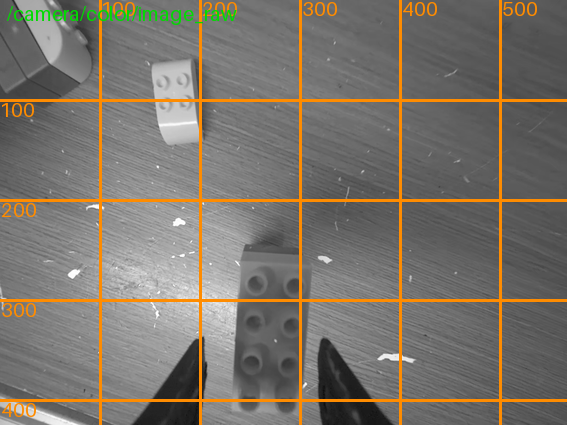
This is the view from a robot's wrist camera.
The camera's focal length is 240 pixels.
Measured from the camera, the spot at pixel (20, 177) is 19.1 centimetres away.
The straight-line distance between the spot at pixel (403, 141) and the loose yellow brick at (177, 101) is 19.3 centimetres.
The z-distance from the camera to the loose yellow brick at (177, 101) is 18.2 centimetres.
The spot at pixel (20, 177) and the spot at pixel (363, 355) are 34.1 centimetres apart.
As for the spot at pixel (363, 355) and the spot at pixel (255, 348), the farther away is the spot at pixel (363, 355).
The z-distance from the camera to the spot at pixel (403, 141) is 21.9 centimetres.
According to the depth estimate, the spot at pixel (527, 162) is 22.9 centimetres from the camera.
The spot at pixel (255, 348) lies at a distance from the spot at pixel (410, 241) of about 17.8 centimetres.
